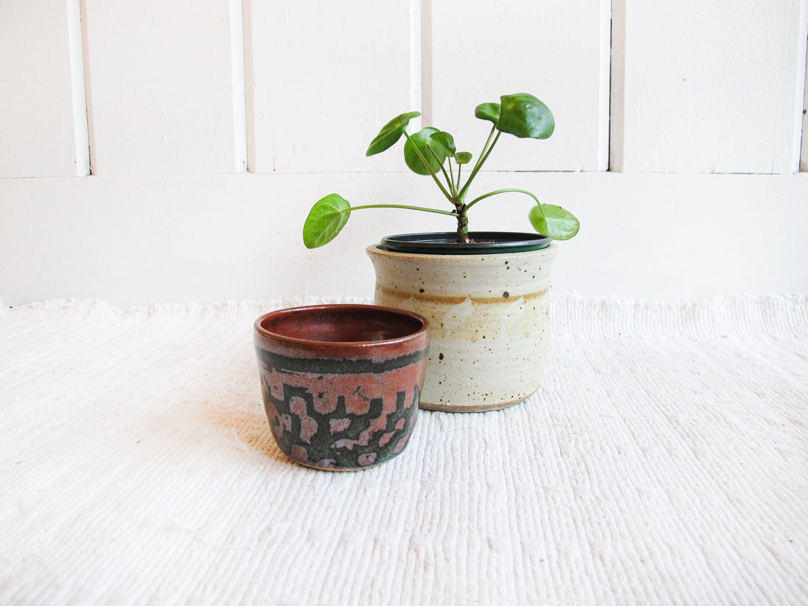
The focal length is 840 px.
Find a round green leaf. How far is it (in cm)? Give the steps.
Position in the image: (525, 116)
Edges: (500, 107), (554, 128)
Span in the image = sqrt((554 - 500)^2 + (128 - 107)^2) = 58 px
Actual span: about 3.9 cm
Distance from the camera = focal length * actual span / span in the image = 840 * 3.9 / 58 = 56.5 cm
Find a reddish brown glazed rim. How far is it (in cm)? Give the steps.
Position in the image: (341, 313)
Edges: (255, 324), (427, 325)
Span in the image = sqrt((427 - 255)^2 + (325 - 324)^2) = 172 px
Actual span: about 11.4 cm
Distance from the camera = focal length * actual span / span in the image = 840 * 11.4 / 172 = 55.7 cm
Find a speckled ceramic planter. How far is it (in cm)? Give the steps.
Position in the image: (474, 322)
Edges: (378, 245), (535, 389)
Span in the image = sqrt((535 - 378)^2 + (389 - 245)^2) = 213 px
Actual span: about 15.2 cm
Distance from the camera = focal length * actual span / span in the image = 840 * 15.2 / 213 = 59.9 cm
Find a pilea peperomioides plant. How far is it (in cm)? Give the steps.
Position in the image: (441, 161)
Edges: (313, 207), (550, 134)
Span in the image = sqrt((550 - 313)^2 + (207 - 134)^2) = 248 px
Actual span: about 17.9 cm
Distance from the camera = focal length * actual span / span in the image = 840 * 17.9 / 248 = 60.6 cm
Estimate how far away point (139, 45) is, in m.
0.809
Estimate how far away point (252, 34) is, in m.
0.799
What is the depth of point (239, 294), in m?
0.841
